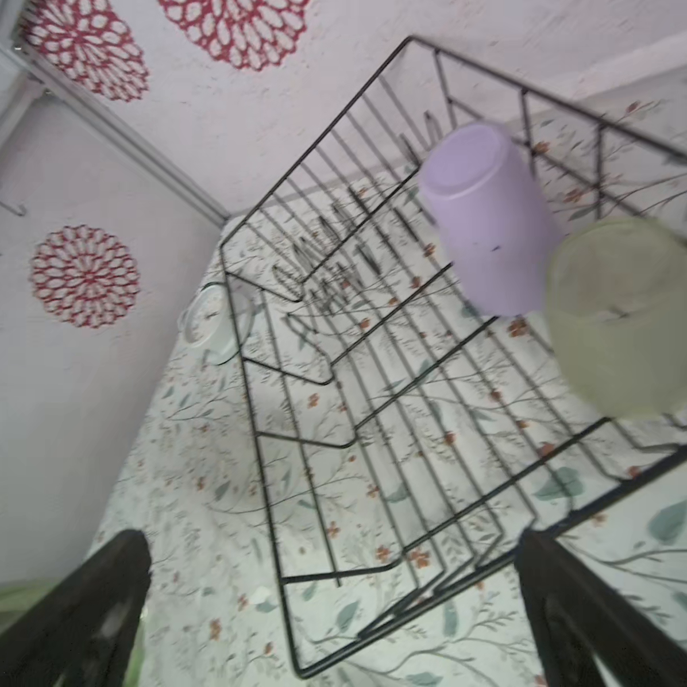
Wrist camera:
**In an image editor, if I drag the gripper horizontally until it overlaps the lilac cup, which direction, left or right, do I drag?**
right

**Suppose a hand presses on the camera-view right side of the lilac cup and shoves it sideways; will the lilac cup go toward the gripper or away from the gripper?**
toward the gripper

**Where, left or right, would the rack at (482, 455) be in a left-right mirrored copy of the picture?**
left

